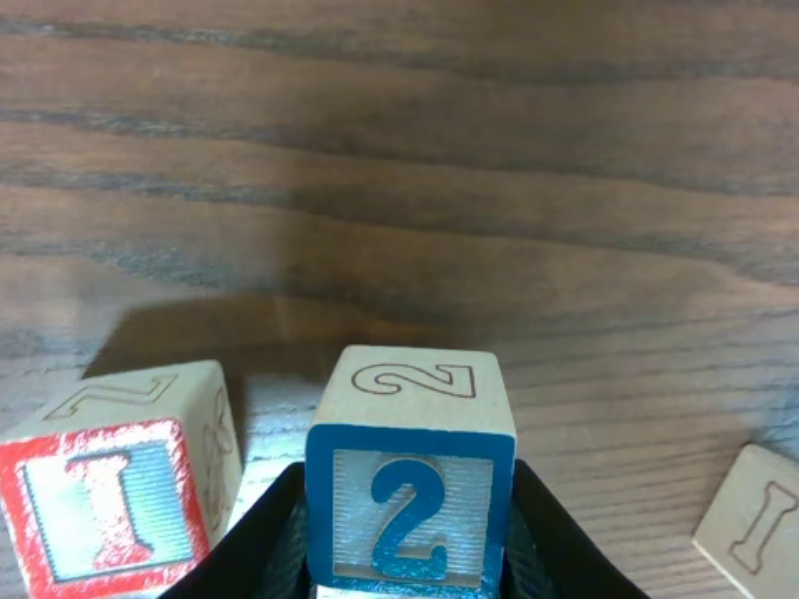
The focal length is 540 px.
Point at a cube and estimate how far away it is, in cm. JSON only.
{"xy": [408, 468], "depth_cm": 7.8}
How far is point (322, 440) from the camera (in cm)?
7.9
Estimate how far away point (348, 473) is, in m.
0.08
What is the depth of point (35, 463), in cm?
8.3
